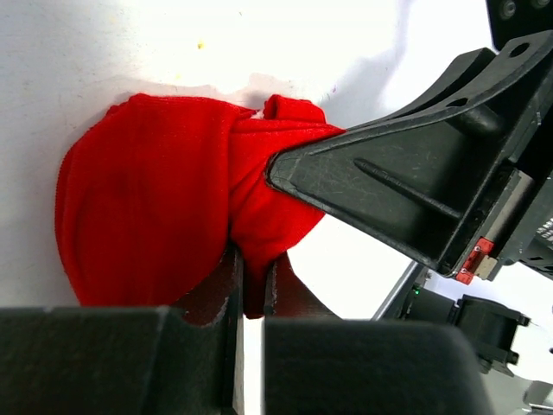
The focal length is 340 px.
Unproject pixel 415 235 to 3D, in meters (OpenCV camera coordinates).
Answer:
(0.060, 0.011, 0.145)

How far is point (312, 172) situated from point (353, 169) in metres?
0.017

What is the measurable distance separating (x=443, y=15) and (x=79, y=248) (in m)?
0.346

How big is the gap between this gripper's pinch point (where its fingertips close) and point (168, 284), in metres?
0.049

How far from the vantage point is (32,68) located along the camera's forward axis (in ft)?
0.264

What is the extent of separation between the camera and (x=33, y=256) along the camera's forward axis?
0.303 ft

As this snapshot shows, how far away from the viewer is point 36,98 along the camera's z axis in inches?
3.26

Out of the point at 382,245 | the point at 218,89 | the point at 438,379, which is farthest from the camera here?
the point at 382,245

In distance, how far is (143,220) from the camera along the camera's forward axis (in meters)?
0.104

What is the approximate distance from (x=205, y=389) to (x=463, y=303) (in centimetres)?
47.7

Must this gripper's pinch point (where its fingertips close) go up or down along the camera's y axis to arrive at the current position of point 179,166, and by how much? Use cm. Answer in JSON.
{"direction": "up", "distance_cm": 3.1}

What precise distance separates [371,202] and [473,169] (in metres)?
0.044

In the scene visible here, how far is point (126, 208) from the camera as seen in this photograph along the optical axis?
0.333 ft

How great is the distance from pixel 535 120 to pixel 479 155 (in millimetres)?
23

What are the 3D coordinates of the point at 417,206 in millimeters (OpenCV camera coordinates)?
(60, -1, 142)

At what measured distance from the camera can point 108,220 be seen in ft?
0.325

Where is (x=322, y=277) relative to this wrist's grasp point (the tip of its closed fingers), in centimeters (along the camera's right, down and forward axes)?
(4.2, 3.3, 10.6)

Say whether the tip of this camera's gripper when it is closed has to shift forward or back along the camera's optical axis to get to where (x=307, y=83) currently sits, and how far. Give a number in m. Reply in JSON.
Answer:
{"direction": "forward", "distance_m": 0.019}

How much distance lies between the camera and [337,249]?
26.1 centimetres

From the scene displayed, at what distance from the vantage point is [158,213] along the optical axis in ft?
0.347

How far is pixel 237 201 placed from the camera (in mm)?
120

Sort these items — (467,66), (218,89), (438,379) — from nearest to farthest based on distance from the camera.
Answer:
(438,379), (218,89), (467,66)

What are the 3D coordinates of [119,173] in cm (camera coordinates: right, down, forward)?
(-4.6, -1.1, 9.9)

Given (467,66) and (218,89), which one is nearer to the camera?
(218,89)

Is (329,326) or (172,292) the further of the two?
(172,292)

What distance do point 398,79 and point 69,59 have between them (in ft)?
0.784

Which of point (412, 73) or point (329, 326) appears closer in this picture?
point (329, 326)
